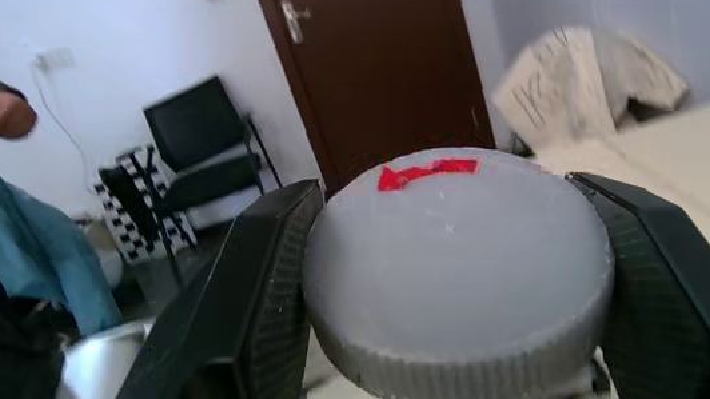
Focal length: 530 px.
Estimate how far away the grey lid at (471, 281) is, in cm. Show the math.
Physical span ≈ 4.6 cm
Opposite edges: (303, 281), (611, 281)
Apparent span = 611 - 303 = 308 px
Distance from the camera = focal length * physical span / apparent span = 530 * 4.6 / 308 = 7.9 cm
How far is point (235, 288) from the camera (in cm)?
6.6
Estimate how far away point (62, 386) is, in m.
0.261
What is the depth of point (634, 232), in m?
0.078
